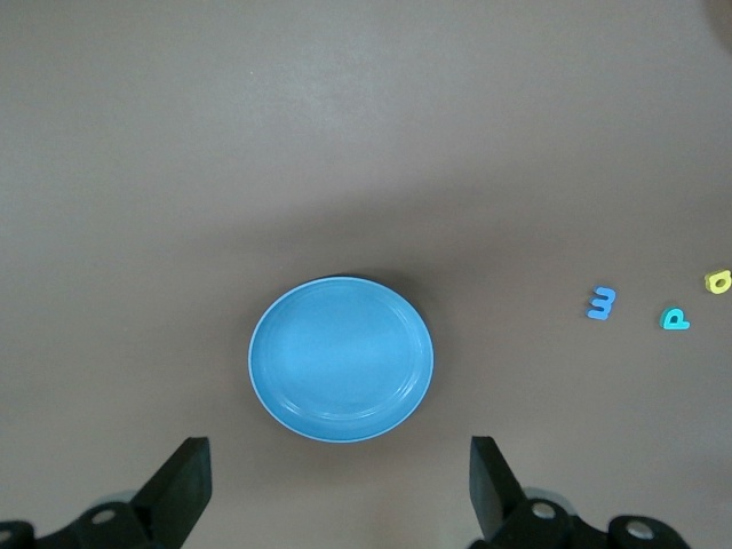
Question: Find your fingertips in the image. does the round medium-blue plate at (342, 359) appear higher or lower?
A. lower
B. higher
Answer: B. higher

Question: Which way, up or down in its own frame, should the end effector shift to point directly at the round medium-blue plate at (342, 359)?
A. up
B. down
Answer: B. down

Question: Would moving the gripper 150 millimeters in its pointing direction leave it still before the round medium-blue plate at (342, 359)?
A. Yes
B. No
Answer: A. Yes

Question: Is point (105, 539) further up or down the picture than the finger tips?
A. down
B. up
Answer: A. down

